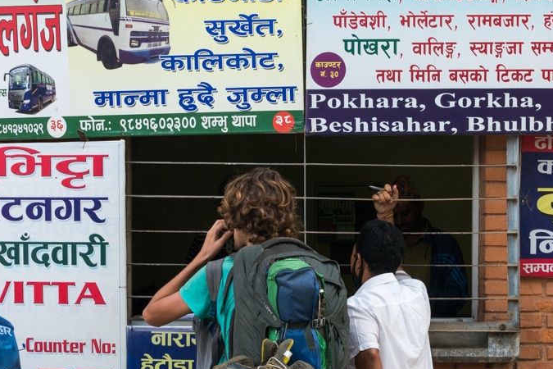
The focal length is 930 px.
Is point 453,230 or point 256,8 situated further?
point 453,230

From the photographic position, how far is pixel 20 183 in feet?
15.8

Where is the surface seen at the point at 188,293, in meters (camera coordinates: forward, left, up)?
(3.73, 0.35, -0.43)

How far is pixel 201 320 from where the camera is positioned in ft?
12.5

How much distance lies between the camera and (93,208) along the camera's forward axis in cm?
475

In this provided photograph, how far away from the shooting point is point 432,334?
4621 mm

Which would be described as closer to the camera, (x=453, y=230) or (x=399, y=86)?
(x=399, y=86)

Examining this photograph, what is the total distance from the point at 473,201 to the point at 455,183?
3711 mm

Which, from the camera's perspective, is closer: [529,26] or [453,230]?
[529,26]

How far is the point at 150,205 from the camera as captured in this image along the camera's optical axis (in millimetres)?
7706

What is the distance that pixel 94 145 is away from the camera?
475 cm

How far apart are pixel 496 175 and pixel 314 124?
97 cm

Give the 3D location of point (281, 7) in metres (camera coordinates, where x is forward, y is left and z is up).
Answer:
(4.63, -0.03, 0.88)

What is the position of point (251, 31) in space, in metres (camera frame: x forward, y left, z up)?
(4.65, 0.12, 0.76)

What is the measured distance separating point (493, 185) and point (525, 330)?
75 centimetres

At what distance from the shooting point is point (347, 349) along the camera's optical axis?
12.2ft

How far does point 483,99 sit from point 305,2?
3.35 feet

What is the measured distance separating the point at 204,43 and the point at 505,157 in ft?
5.34

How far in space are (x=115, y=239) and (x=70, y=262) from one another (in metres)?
0.26

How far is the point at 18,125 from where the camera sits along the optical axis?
4809mm

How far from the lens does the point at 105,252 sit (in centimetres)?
475
